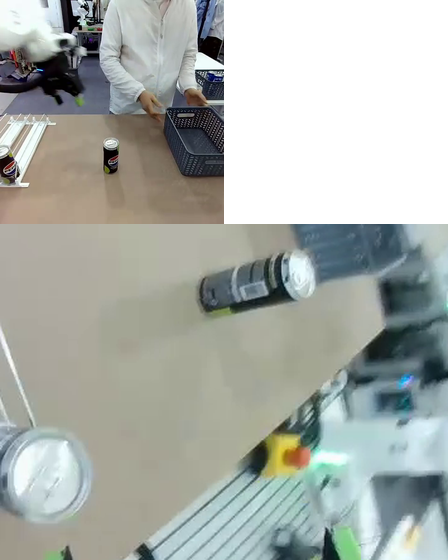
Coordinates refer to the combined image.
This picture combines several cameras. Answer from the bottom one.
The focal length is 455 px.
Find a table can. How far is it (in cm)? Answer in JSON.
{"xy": [258, 285], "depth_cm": 49.6}
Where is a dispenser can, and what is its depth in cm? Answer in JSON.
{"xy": [22, 471], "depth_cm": 24.3}
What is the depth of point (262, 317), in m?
0.66
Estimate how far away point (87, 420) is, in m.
0.45
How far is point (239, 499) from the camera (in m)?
0.83
